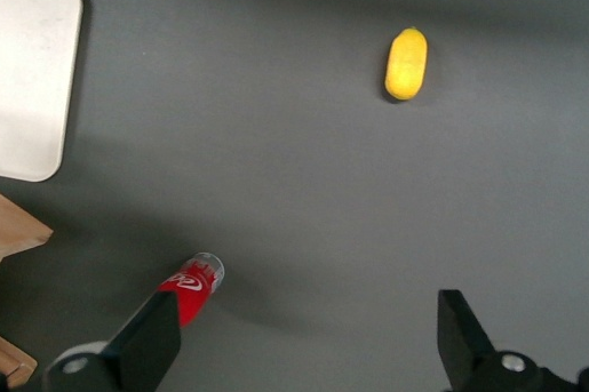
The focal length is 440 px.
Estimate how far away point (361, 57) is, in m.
0.580
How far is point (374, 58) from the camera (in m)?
0.580
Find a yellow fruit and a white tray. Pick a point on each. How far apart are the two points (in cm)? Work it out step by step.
Yellow fruit: at (408, 53), depth: about 53.5 cm
White tray: at (20, 16), depth: about 57.6 cm
Offset across the image: about 50.9 cm
Depth offset = 57.6 - 53.5 = 4.1 cm
Total distance = sqrt(offset across the image^2 + depth offset^2) = sqrt(50.9^2 + 4.1^2) = 51.1 cm
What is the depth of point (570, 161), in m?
0.587
